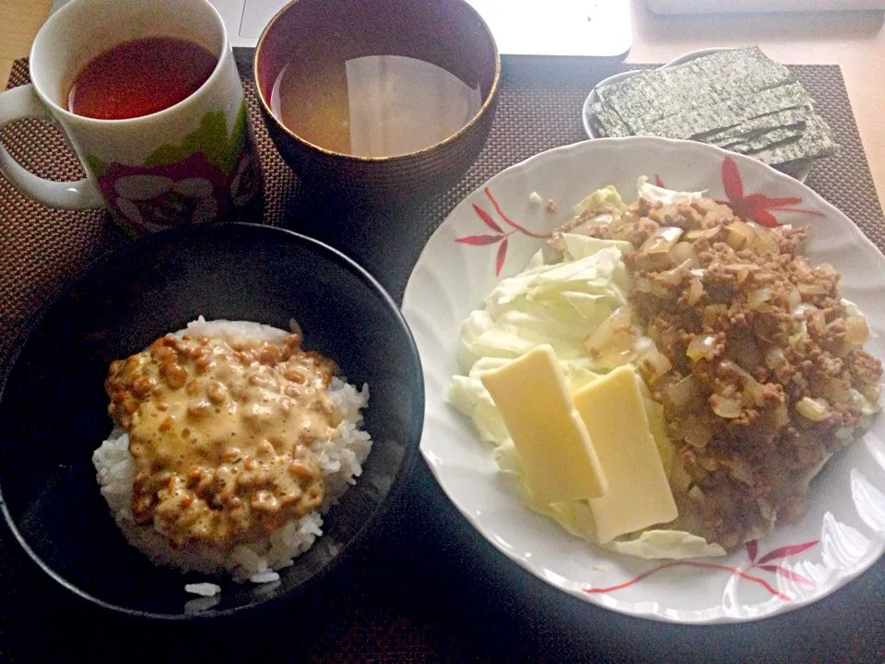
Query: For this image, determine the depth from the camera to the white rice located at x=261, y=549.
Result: 39.6 cm
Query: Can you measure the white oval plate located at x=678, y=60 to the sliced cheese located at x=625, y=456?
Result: 22.8 cm
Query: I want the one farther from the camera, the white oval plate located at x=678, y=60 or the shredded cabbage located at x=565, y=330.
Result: the white oval plate
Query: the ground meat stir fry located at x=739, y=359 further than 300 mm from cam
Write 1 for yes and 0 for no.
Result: 1
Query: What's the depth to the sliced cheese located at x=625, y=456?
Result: 41.6 cm
